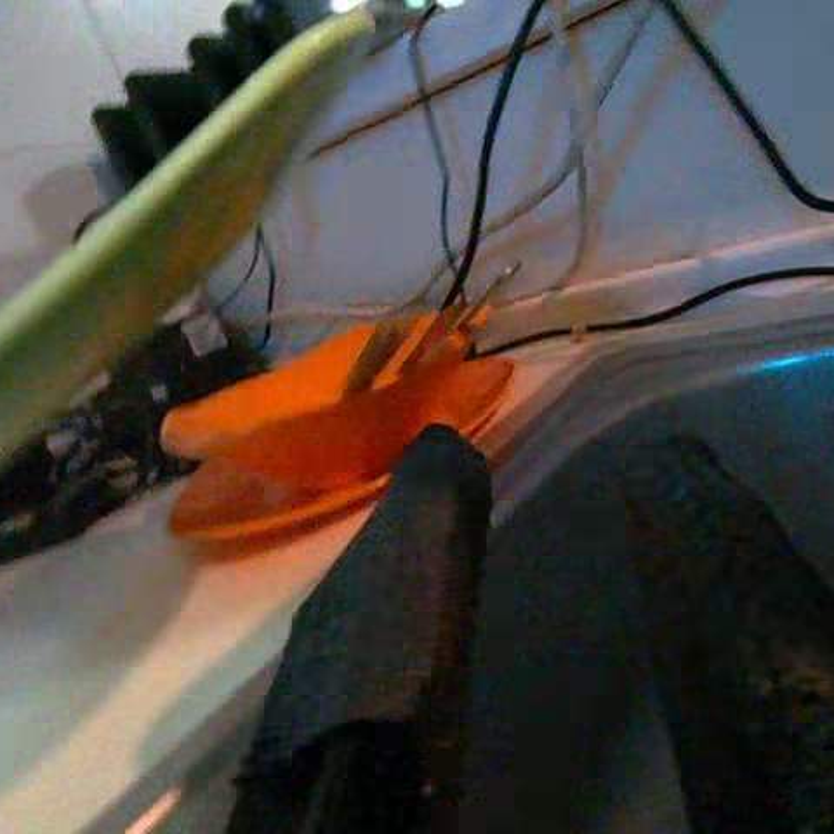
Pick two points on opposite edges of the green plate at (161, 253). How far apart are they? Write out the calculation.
Actual size ≈ 1.8 cm
Opposite edges: (116, 204), (191, 286)
Size in the image = √((191 - 116)² + (286 - 204)²) = 111 px
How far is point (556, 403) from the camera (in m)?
0.400
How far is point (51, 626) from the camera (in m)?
0.349
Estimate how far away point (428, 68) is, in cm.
46.1
